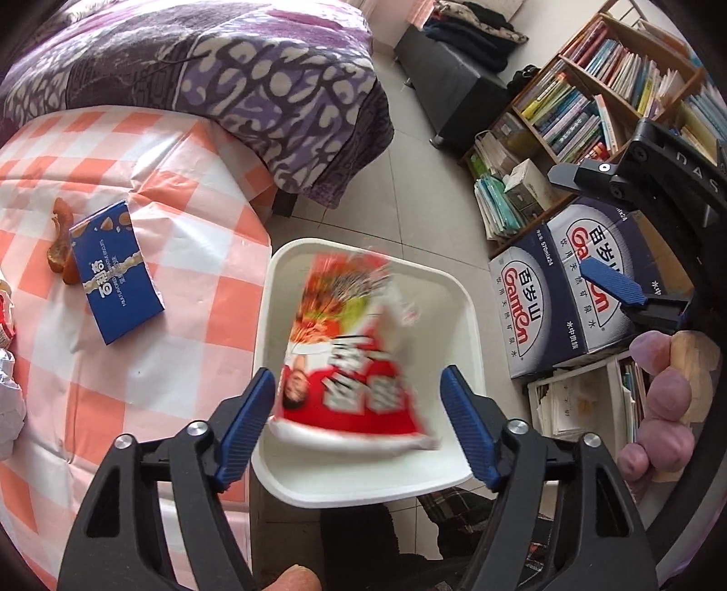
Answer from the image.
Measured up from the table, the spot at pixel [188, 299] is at 0 mm.
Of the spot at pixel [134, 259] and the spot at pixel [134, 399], the spot at pixel [134, 399] is lower.
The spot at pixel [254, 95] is 24 mm above the table.
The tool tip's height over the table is 81 mm.
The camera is 203 mm above the table.
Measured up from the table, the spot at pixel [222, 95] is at 16 mm.
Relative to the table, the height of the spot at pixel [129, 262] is 26 mm.
